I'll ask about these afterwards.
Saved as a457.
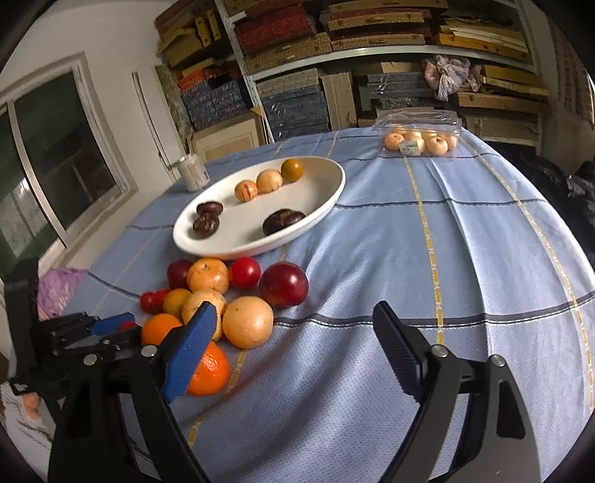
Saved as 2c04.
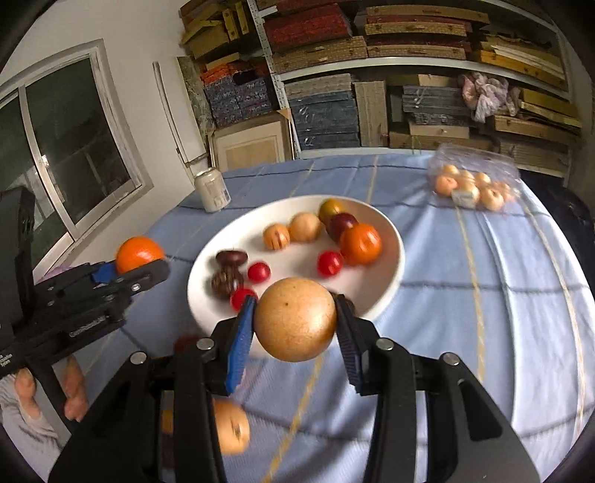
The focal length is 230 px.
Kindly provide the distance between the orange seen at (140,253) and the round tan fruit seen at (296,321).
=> 14.0 centimetres
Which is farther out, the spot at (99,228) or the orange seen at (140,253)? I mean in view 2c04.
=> the spot at (99,228)
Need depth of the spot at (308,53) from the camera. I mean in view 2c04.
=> 89.9 centimetres
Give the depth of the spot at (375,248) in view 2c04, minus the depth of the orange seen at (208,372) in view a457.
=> 10.1 centimetres
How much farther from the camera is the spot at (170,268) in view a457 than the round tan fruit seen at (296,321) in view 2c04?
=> 12.7 centimetres
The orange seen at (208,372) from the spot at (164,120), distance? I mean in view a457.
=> 175.4 centimetres
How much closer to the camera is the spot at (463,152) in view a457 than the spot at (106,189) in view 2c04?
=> 69.1 centimetres
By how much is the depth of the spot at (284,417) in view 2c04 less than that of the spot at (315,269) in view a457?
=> 6.8 centimetres
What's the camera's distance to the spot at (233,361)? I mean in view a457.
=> 16.4 centimetres
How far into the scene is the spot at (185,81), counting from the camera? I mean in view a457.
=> 125.9 centimetres
